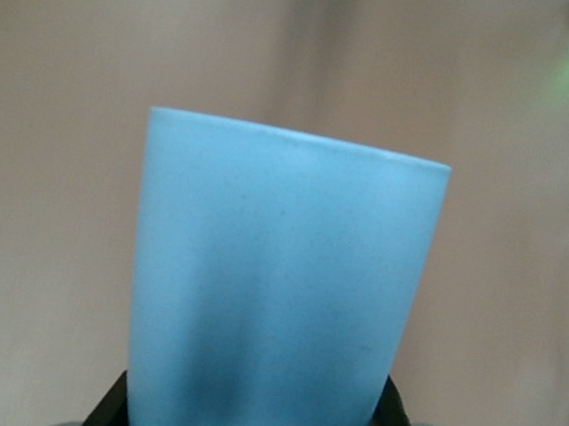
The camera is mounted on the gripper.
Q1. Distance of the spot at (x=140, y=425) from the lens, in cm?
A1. 11.9

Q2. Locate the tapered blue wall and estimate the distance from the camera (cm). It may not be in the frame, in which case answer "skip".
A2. (x=276, y=339), 10.0 centimeters

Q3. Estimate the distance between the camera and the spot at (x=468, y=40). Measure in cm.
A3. 69.1

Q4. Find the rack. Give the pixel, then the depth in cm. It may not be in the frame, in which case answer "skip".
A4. skip

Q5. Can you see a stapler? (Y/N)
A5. N

